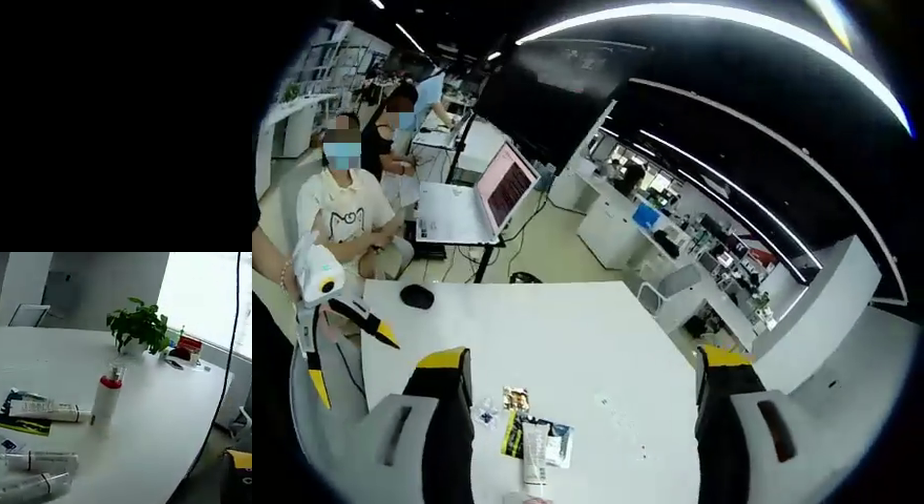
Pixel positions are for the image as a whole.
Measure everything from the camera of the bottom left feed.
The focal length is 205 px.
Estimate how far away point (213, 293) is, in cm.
218.8
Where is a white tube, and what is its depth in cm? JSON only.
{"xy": [47, 412], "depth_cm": 43.6}
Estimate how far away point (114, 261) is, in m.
3.010
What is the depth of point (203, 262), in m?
2.215
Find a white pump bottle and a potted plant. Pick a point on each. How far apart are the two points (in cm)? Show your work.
White pump bottle: at (103, 400), depth ≈ 41.9 cm
Potted plant: at (139, 325), depth ≈ 111.7 cm
Gap across the image ≈ 35.7 cm
Depth gap = 111.7 - 41.9 = 69.8 cm
Distance = √(gap across the image² + depth gap²) = √(35.7² + 69.8²) = 78.4 cm
